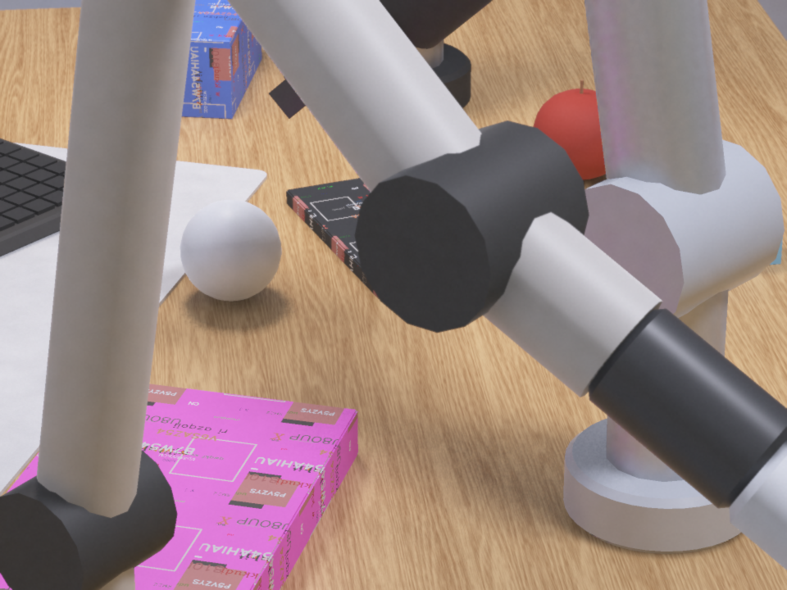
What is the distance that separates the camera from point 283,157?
193.9 cm

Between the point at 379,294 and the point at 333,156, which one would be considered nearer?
the point at 379,294

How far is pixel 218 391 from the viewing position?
160.1 centimetres

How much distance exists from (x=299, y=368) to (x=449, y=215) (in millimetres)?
736

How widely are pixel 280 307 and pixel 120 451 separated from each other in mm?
577

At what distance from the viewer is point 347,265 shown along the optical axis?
5.791ft

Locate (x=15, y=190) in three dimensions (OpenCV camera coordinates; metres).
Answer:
(-0.267, -0.074, 1.834)

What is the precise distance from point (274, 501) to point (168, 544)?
0.07 metres

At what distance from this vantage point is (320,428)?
149.7 cm

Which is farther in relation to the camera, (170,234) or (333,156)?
(333,156)

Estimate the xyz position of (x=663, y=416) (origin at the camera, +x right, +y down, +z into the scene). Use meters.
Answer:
(0.094, 0.042, 0.903)

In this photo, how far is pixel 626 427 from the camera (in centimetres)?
91.7

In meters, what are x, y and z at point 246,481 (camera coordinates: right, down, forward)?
(-0.082, 0.104, 1.441)

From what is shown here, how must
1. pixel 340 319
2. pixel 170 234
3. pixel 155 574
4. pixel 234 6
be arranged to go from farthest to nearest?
pixel 170 234 > pixel 340 319 > pixel 155 574 > pixel 234 6

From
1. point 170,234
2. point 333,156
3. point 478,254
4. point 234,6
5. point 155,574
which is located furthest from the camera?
point 333,156

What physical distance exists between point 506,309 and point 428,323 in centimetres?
2.9

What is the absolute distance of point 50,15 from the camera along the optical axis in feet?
7.30

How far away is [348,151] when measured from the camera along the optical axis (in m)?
0.94

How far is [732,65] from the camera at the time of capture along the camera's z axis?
2114 mm

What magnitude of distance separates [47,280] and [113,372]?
2.102 feet

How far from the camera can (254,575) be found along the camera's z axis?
53.22 inches

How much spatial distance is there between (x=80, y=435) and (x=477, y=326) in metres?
0.59
